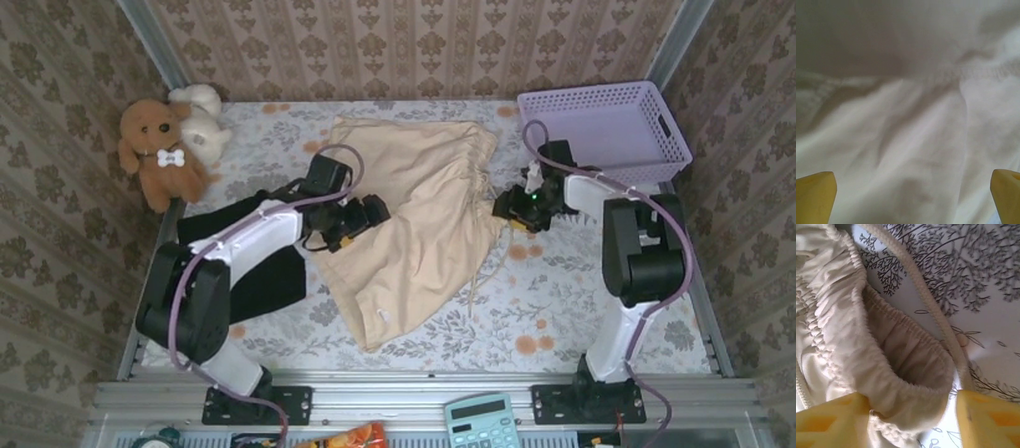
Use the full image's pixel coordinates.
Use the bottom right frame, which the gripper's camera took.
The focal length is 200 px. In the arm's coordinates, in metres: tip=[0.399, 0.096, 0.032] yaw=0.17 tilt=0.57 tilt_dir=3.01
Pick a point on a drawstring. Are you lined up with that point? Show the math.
Drawstring: pixel (914, 275)
Going straight down, the gripper lands at: (912, 400)
Offset right in the picture ≈ -0.007 m
Offset up in the picture ≈ 0.055 m
Picture right, in the arm's axes = (cos(yaw), sin(yaw)) = (cos(0.17), sin(0.17)) = (0.986, 0.169)
Picture up, in the arm's axes = (-sin(yaw), cos(yaw)) = (-0.169, 0.986)
Move = offset right · picture right + offset up · picture up = -0.007 · (0.986, 0.169) + 0.055 · (-0.169, 0.986) = (-0.016, 0.053) m
Goal = tip + move = (0.399, 0.096) + (-0.016, 0.053) = (0.383, 0.149) m
Distance to move = √((-0.016)² + 0.053²) = 0.055 m
Lined up (within 0.02 m)? 0.055 ≥ 0.02, so no
